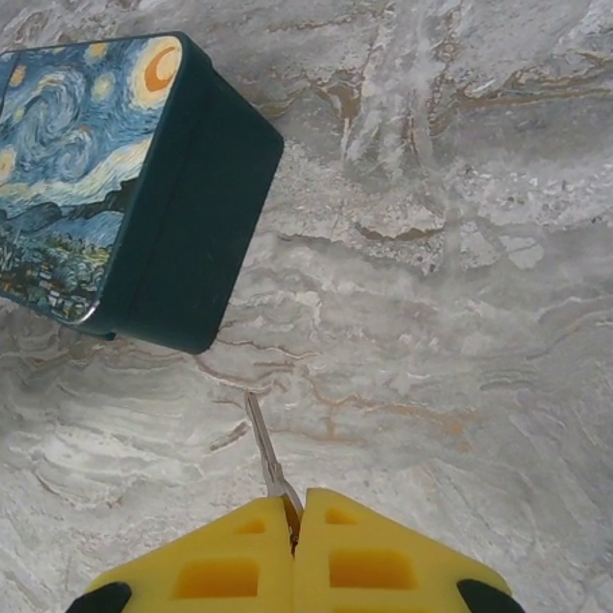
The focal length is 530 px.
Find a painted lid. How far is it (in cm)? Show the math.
Location: (37, 194)
Opposite edges: (2, 294), (90, 43)
Apparent span = sqrt((90 - 2)^2 + (294 - 43)^2) = 266 px
Real span ≈ 12.6 cm
Depth = focal length * real span / apparent span = 530 * 12.6 / 266 = 25.1 cm
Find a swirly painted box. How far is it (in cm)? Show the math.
Location: (105, 189)
Opposite edges: (57, 320), (165, 34)
Apparent span = sqrt((165 - 57)^2 + (320 - 34)^2) = 306 px
Real span ≈ 12.7 cm
Depth = focal length * real span / apparent span = 530 * 12.7 / 306 = 22.0 cm
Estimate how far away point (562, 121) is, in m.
0.198
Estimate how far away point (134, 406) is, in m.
0.285
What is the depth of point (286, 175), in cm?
26.5
